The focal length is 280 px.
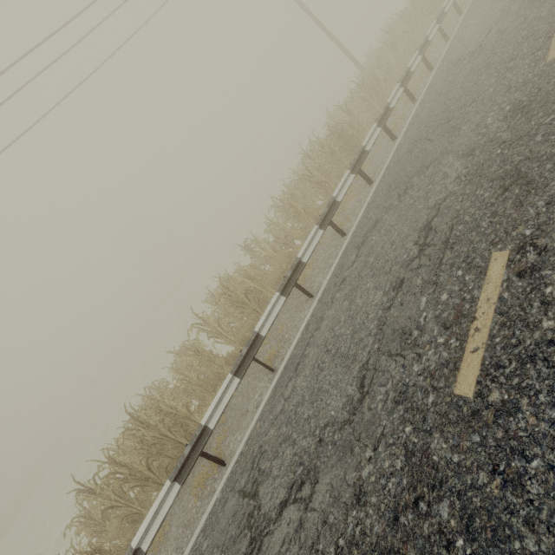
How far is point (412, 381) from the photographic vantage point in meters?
3.15

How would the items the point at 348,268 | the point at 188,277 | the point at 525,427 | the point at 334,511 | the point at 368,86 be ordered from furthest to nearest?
the point at 188,277 → the point at 368,86 → the point at 348,268 → the point at 334,511 → the point at 525,427

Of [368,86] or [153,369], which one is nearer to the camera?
[368,86]

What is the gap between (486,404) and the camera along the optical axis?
8.07 feet

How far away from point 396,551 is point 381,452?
2.50ft

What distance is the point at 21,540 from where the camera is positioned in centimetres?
2358

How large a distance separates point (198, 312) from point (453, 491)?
2238cm

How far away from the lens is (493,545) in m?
1.93

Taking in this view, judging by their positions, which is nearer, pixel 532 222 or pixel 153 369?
pixel 532 222

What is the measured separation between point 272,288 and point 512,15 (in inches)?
366

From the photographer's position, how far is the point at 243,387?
7.01 meters

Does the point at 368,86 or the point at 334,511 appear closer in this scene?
the point at 334,511

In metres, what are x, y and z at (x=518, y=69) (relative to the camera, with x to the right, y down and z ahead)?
(4.55, -3.92, 5.24)

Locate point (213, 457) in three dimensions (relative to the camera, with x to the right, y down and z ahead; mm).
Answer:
(-1270, 3587, 5531)

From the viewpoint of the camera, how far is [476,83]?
20.5ft

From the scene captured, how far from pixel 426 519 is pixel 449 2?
16233 millimetres

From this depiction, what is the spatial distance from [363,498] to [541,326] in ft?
7.73

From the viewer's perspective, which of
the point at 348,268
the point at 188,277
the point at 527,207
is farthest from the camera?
the point at 188,277

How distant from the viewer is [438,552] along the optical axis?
6.98ft

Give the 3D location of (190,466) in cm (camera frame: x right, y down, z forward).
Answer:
(-159, 343, 505)
